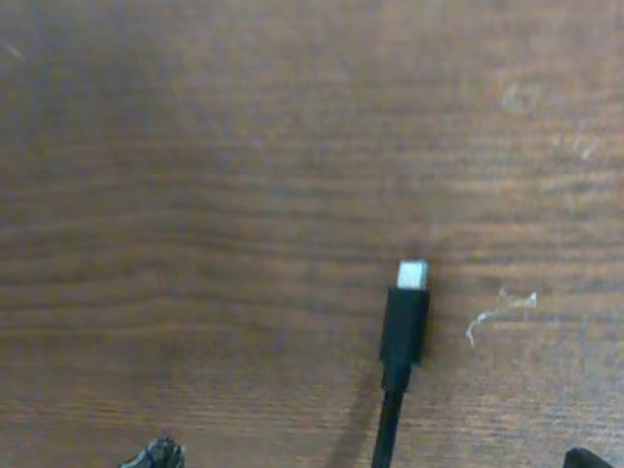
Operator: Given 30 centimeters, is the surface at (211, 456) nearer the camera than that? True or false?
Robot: true
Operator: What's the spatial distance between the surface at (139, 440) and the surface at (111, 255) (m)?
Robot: 0.053 meters
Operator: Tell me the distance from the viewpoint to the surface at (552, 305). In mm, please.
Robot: 132 millimeters
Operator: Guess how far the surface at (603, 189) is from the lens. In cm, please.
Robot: 13.2 centimeters
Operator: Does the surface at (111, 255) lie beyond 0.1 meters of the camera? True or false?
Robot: true
